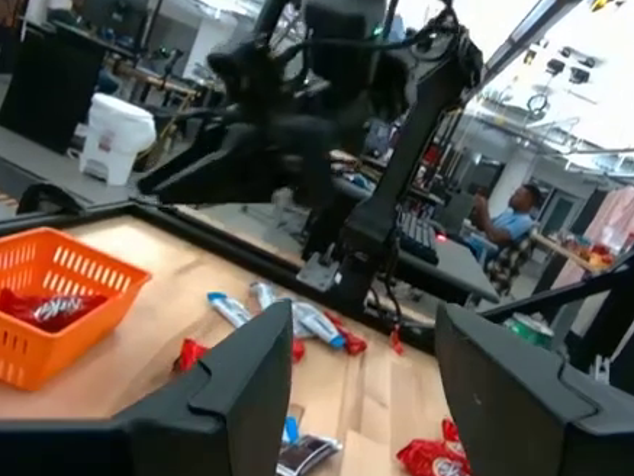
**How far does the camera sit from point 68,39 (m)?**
around 3.823 m

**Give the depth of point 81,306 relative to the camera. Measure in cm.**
around 39.4 cm

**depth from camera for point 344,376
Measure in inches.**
around 20.9 in

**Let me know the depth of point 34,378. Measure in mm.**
around 316 mm

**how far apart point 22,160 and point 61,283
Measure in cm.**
around 383.6 cm

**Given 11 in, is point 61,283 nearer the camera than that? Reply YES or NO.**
NO

